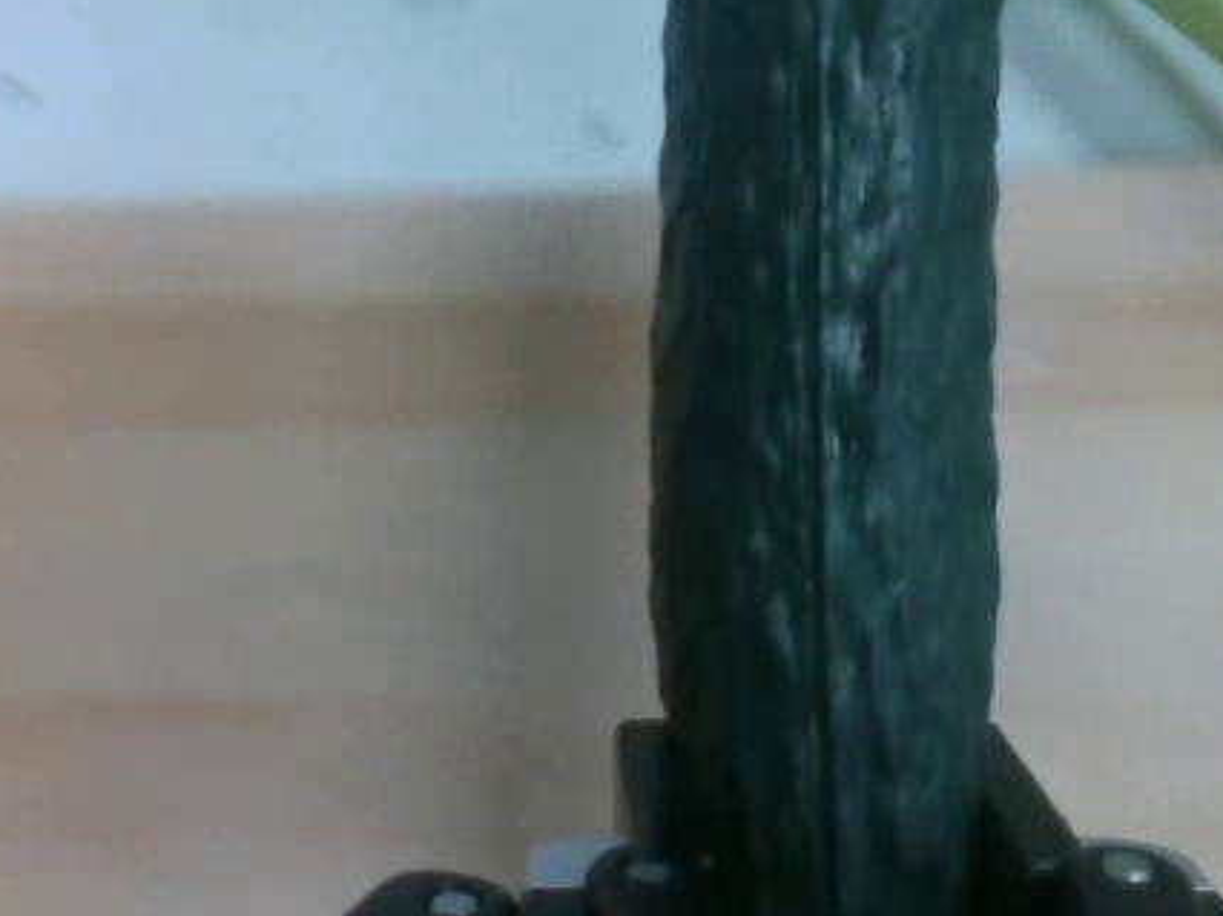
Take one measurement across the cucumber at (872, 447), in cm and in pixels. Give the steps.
Actual size ≈ 3.1 cm
Opposite edges: (654, 445), (995, 449)
Apparent size = √((995 - 654)² + (449 - 445)²) = 341 px
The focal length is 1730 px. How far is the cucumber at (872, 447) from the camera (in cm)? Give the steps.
Depth = focal length × actual size / apparent size = 1730 × 3.1 / 341 = 15.7 cm
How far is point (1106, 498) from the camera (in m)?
0.282
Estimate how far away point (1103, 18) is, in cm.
31.5
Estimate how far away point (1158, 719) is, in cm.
27.3
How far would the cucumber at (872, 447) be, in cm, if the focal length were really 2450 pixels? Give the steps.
Depth = focal length × actual size / apparent size = 2450 × 3.1 / 341 = 22.3 cm
